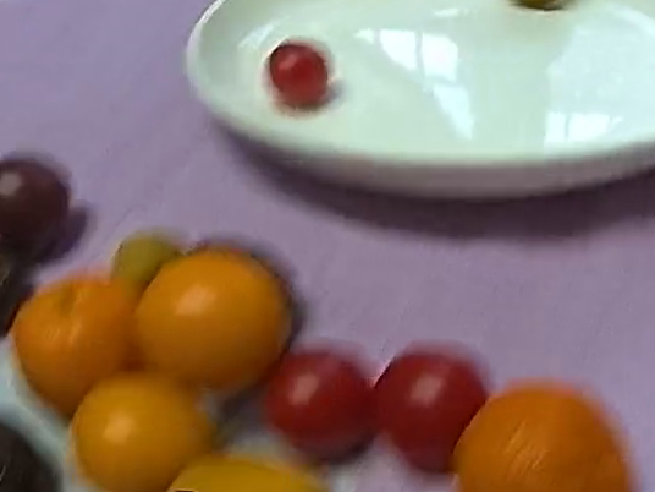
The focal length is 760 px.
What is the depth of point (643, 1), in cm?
35.4
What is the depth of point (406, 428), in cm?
18.0
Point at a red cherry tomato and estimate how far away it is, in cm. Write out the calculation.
Location: (429, 394)
Edges: (398, 451), (453, 350)
Apparent size = √((453 - 398)² + (451 - 350)²) = 115 px
Actual size ≈ 2.8 cm
Distance = focal length × actual size / apparent size = 760 × 2.8 / 115 = 18.5 cm
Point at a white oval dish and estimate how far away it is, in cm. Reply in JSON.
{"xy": [463, 91], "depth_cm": 31.6}
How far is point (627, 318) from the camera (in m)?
0.226
